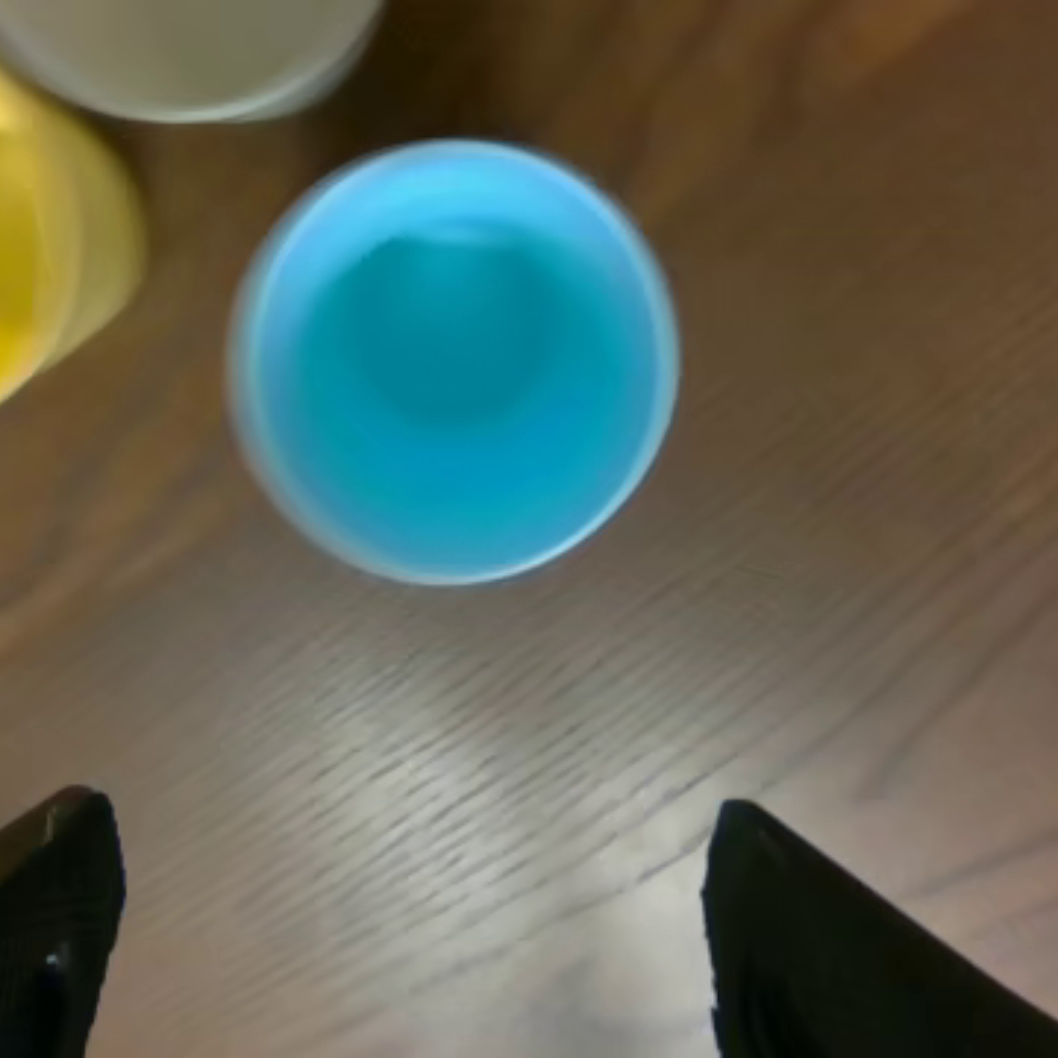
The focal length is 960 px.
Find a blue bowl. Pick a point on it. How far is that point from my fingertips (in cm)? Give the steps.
Where the fingertips would meet: at (397, 875), depth ≈ 9.5 cm
Blue bowl: at (456, 321), depth ≈ 24.6 cm
Forward = object depth − fingertip depth = 24.6 − 9.5 = 15.1 cm
Right of the fingertips ≈ 1.5 cm
Down from the fingertips ≈ -8.7 cm
Straight-line distance = √(forward² + right² + down²) = √(15.1² + 1.5² + (-8.7)²) = 17.5 cm
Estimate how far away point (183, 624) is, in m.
0.273
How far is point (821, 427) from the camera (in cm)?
25.1
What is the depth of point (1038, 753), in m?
0.275
